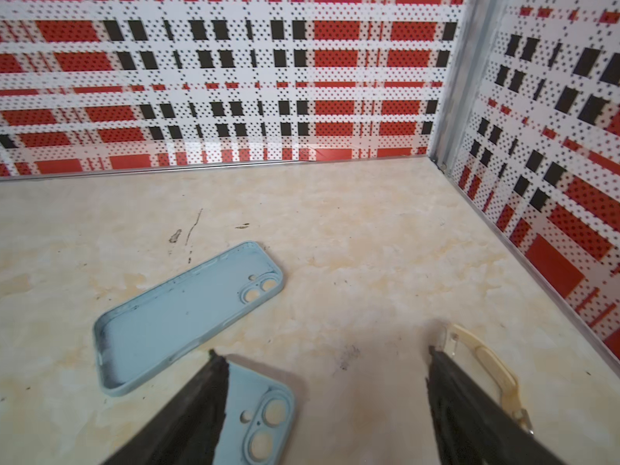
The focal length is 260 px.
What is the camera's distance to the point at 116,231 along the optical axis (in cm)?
32.4

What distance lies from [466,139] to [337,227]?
0.296 m

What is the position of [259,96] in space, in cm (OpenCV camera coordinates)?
(-7.9, -20.6, 42.2)

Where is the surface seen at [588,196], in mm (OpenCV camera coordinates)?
(289, -35, 248)

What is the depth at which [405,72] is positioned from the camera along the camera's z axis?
1.307ft

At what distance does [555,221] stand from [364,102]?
0.307 metres

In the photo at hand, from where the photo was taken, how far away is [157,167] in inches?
19.21

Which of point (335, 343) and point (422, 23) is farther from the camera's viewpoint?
point (422, 23)

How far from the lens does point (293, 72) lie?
400 millimetres

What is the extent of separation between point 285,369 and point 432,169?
35.4 centimetres

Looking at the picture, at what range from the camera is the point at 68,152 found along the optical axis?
46.8 cm

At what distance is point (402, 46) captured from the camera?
377 mm

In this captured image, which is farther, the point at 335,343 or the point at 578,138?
the point at 578,138

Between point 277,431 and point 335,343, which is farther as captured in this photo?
point 335,343

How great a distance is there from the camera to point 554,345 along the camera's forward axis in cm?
19.9

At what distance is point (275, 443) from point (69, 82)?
522 mm

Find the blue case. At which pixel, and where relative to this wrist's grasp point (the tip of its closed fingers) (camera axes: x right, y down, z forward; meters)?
(269, 419), offset (-0.033, 0.070, 0.086)

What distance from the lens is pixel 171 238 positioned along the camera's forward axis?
31.3 centimetres
